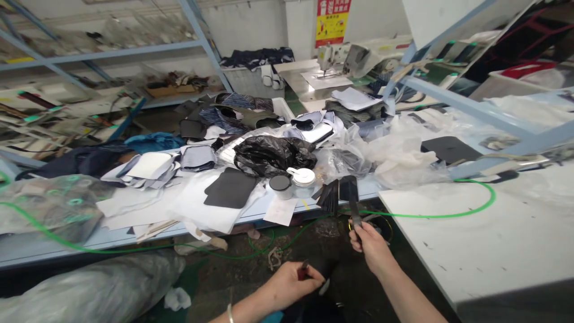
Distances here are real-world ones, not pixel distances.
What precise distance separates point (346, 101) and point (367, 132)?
0.195 metres

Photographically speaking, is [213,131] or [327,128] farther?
[213,131]

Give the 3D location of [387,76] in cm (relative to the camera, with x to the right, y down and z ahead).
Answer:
(60.9, -72.2, 89.8)

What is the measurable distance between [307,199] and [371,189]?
27.2 cm

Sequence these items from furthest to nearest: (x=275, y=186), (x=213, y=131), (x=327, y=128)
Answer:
(x=213, y=131), (x=327, y=128), (x=275, y=186)

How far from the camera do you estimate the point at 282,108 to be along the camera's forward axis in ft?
3.783

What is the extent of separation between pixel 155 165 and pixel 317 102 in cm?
103.6

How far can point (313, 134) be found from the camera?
1.960 feet

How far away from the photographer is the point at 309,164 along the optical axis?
20.54 inches

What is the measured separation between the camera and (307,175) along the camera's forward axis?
0.440 m

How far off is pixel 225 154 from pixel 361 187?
64.3 cm

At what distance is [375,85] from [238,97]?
0.944 m

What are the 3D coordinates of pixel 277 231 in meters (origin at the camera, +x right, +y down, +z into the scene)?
(-0.098, 0.739, 1.153)

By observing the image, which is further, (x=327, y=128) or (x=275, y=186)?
(x=327, y=128)

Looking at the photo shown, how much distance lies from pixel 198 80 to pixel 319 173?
3488 millimetres

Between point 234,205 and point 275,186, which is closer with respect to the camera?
point 275,186

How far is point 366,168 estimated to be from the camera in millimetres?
593

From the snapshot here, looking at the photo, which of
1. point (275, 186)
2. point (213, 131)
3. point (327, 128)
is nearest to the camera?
point (275, 186)

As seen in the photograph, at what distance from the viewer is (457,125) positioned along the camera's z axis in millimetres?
786

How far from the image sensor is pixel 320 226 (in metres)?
1.150

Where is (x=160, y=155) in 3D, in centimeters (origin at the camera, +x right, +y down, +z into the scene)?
(-59.4, -4.8, 65.8)

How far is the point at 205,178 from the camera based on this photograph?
26.41 inches

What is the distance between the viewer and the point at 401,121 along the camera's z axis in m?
0.759
